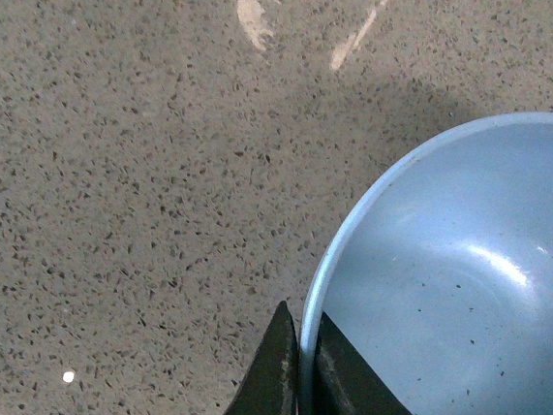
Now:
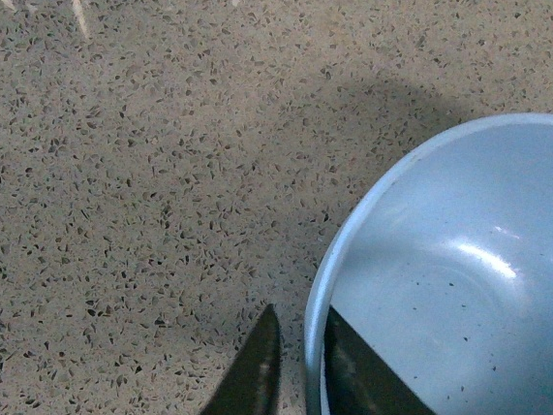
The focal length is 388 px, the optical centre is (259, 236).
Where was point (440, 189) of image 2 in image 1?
moved
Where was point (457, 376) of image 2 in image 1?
moved
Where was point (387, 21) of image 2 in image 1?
out of view
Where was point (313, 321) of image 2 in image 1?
moved
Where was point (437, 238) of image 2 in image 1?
moved
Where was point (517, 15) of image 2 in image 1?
out of view
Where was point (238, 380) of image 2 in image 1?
on the gripper
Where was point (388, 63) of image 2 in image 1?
out of view
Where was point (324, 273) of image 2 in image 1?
moved
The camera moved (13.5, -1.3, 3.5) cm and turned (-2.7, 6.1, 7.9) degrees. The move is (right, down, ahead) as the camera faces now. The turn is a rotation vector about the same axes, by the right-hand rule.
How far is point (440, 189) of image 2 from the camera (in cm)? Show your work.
Same point in image 1: it moved, so can't triangulate
Depth ~ 12.5 cm
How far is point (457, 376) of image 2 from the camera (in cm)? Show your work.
Same point in image 1: it moved, so can't triangulate
Depth ~ 13.9 cm
